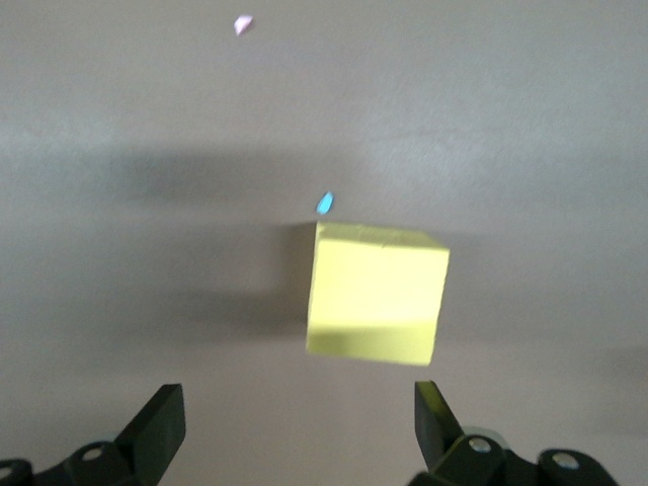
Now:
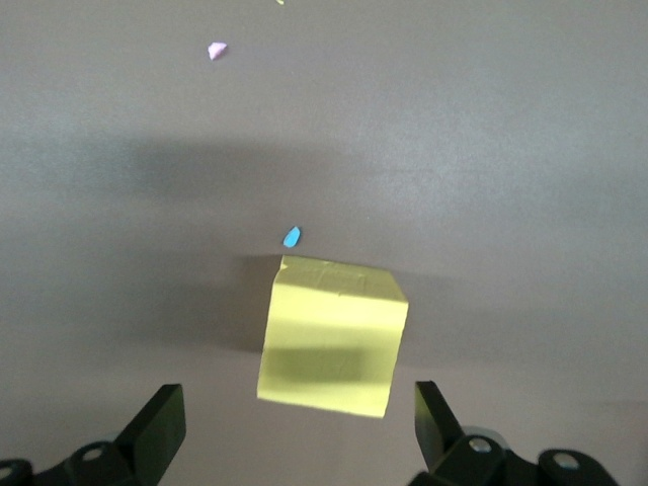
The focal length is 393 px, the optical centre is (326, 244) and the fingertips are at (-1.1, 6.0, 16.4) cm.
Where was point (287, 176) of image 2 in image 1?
[316, 144]
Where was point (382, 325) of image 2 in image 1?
[425, 274]
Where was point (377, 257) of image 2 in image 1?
[408, 218]
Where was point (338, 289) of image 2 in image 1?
[380, 242]
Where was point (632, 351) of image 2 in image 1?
out of view
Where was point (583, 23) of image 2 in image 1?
out of view
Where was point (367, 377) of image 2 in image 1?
[414, 323]
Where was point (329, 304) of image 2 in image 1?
[373, 256]
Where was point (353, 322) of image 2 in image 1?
[398, 272]
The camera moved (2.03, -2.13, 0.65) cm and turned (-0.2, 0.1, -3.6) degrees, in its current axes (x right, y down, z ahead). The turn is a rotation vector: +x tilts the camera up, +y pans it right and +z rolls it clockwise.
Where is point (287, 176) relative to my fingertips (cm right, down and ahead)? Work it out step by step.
Match in image 1: (316, 144)
Lens distortion: small
Without the rotation = (316, 144) rotated by (0.2, -0.1, 3.6) degrees = (322, 142)
Parallax in x = 322 − 287 = 35 px
Pixels from centre = 322 − 326 = -4 px
Depth = (focal length × move right − pixels from centre × move ahead) / parallax = (393 × 2.03 − (-4) × 0.65) / 35 = (797.79 − (-2.6)) / 35 = 800.39 / 35 = 22.9 cm
Right of the camera = (x − centre x) × depth / focal length = (287 − 326) × 22.9 / 393 = -2.3 cm
Down from the camera = (y − centre y) × depth / focal length = (176 − 244) × 22.9 / 393 = -4.0 cm
From the fingertips = (right, down, depth) − fingertips = (-2.3, -4.0, 22.9) − (-1.1, 6.0, 16.4) = (-1.2, -10.0, 6.5) cm
Is that point where the fingertips would close? no
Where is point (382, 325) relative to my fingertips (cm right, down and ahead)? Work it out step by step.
Match in image 1: (425, 274)
Lens distortion: small
Without the rotation = (425, 274) rotated by (0.2, -0.1, 3.6) degrees = (422, 279)
Parallax in y = 279 − 325 = -46 px
Pixels from centre = 279 − 244 = 35 px
Depth = (focal length × move down − pixels from centre × move ahead) / parallax = (393 × (-2.13) − 35 × 0.65) / (-46) = (-837.09 − 22.75) / (-46) = -859.84 / (-46) = 18.7 cm
Right of the camera = (x − centre x) × depth / focal length = (382 − 326) × 18.7 / 393 = 2.7 cm
Down from the camera = (y − centre y) × depth / focal length = (325 − 244) × 18.7 / 393 = 3.9 cm
From the fingertips = (right, down, depth) − fingertips = (2.7, 3.9, 18.7) − (-1.1, 6.0, 16.4) = (3.8, -2.1, 2.3) cm
Is that point where the fingertips would close? no
